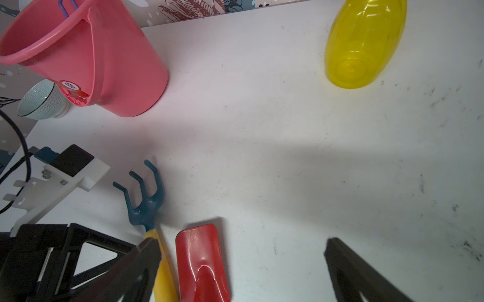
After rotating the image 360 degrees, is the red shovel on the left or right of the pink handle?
right
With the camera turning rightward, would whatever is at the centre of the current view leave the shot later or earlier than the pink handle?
later
